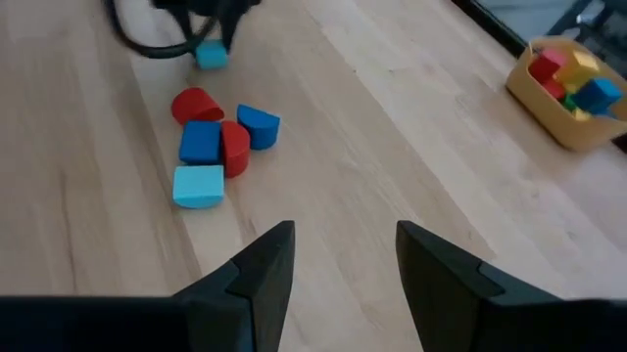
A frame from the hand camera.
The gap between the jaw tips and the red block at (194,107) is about 223 mm.
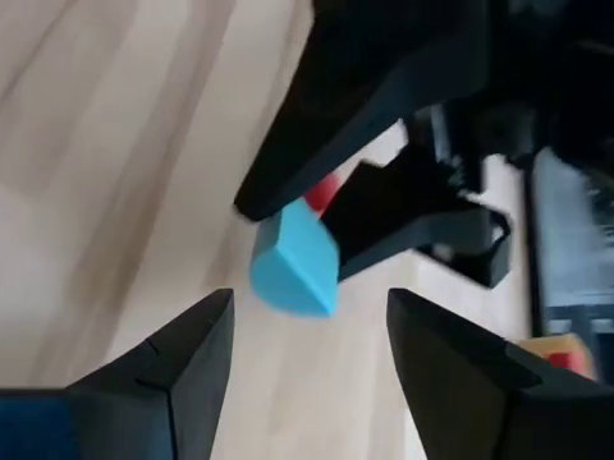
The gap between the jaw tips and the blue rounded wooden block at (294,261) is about 14 mm.
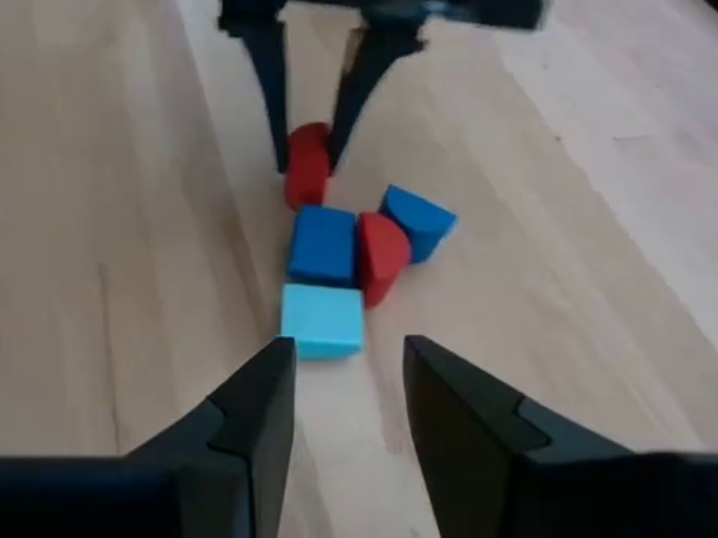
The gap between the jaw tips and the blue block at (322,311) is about 107 mm.
